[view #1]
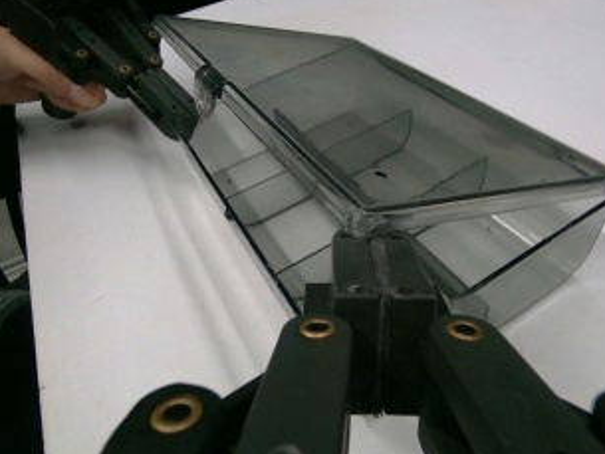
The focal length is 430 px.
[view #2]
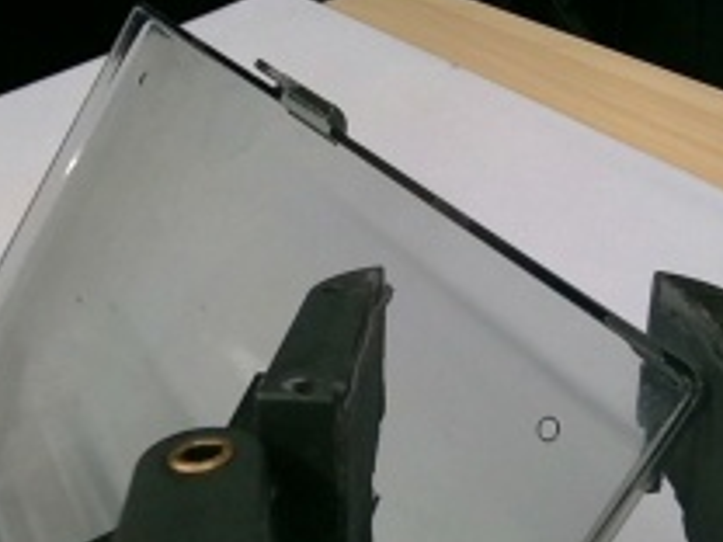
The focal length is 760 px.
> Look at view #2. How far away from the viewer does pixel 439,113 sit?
37.9cm
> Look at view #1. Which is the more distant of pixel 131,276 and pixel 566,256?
Pixel 131,276
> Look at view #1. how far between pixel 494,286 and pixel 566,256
4.3cm
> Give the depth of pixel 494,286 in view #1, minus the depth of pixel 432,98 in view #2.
-25.1cm
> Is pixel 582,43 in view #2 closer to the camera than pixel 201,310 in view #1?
No
